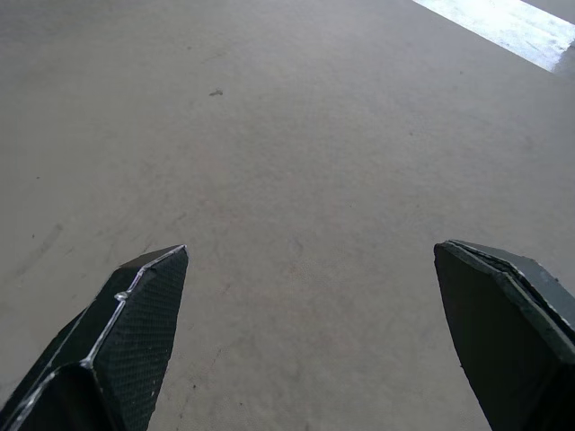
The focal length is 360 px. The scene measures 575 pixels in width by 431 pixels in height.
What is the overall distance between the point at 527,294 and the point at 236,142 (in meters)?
0.161

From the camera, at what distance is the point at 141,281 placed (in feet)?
0.244

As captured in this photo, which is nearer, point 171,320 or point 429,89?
point 171,320

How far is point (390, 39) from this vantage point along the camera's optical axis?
0.764 feet

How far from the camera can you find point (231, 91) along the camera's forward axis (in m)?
0.218

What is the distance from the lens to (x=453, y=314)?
0.090 metres

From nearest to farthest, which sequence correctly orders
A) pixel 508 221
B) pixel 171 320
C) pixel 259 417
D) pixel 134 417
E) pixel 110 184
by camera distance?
pixel 134 417
pixel 171 320
pixel 259 417
pixel 508 221
pixel 110 184

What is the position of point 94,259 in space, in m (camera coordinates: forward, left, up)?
(0.170, 0.091, -0.021)

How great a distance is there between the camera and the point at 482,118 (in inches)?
7.71

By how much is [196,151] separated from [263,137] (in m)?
0.038

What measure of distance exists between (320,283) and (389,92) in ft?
0.407

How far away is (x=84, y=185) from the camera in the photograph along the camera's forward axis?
0.191 meters

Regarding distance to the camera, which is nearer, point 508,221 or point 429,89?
point 508,221

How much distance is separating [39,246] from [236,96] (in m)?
0.134

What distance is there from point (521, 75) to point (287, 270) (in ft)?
0.594

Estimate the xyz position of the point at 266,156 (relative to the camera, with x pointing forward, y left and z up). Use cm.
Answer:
(19.3, 1.0, 3.2)

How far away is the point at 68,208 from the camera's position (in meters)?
0.184

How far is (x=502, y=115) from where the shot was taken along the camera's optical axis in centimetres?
19.6

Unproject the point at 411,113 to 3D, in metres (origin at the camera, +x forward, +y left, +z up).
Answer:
(0.201, -0.071, 0.058)

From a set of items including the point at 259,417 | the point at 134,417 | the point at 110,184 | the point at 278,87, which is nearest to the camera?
the point at 134,417

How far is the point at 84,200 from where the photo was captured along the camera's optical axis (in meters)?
0.186

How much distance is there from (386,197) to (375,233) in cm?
2.1
